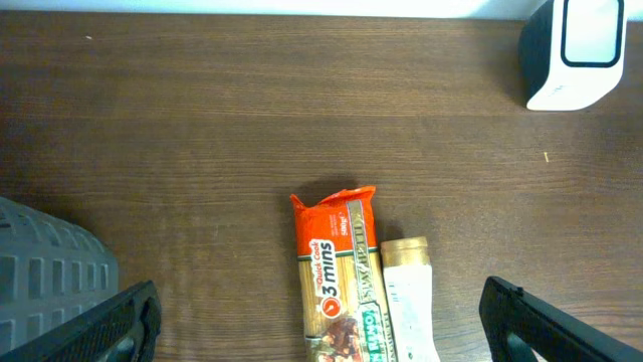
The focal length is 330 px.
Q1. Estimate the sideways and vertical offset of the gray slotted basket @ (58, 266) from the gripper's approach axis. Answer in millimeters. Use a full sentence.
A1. In the gripper's own frame, pointing the fingers straight at the gray slotted basket @ (58, 266) calls for a shift of 189 mm left and 84 mm down.

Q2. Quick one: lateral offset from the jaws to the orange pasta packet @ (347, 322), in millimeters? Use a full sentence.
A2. The horizontal offset in the image from the tool tip to the orange pasta packet @ (347, 322) is 23 mm right.

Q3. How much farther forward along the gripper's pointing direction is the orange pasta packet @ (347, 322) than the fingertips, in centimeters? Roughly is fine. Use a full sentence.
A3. Along where the gripper points, the separation between its tips and the orange pasta packet @ (347, 322) is 15 cm.

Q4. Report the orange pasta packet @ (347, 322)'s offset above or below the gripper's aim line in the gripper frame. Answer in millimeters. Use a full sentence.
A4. In the tool frame, the vertical correction needed to align with the orange pasta packet @ (347, 322) is 186 mm down.

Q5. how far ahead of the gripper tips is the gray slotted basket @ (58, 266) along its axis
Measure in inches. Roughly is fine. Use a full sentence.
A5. Only counting the approach direction, the gray slotted basket @ (58, 266) is forward of the fingertip plane by 4 in.

